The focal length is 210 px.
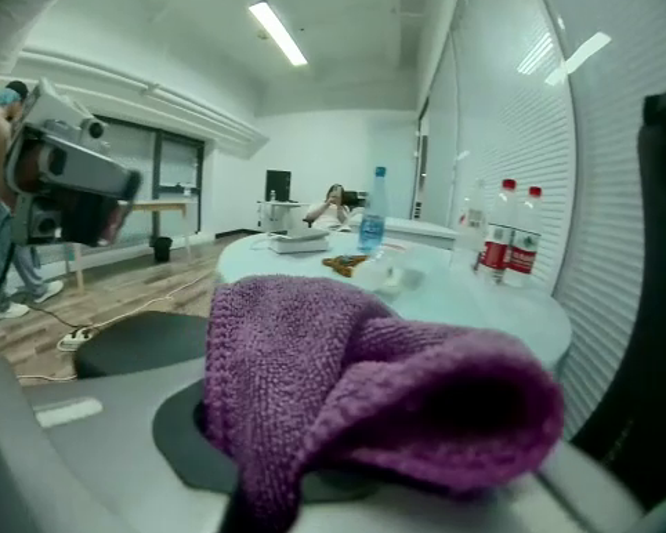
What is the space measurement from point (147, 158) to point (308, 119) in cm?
285.4

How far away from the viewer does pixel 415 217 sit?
10.634 feet

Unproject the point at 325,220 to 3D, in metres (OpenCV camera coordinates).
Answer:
(-0.077, -0.504, 2.238)

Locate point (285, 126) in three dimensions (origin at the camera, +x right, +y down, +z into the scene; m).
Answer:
(-0.843, -2.700, 3.407)

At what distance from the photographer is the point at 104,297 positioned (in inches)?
43.62

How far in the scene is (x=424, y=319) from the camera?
0.837ft

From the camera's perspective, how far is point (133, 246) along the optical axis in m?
2.083

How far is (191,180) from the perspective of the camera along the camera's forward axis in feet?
9.509

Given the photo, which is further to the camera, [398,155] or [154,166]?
[398,155]

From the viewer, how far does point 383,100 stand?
297.8cm

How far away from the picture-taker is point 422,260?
1.861ft

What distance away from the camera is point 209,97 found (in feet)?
7.433

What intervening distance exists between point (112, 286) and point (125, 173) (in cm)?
222.0

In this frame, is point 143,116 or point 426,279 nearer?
point 426,279

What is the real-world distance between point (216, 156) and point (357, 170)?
2.510m

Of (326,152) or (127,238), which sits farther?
(326,152)

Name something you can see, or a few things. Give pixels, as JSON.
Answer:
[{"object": "cloth", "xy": [368, 380]}]

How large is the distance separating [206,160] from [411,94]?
12.459 feet
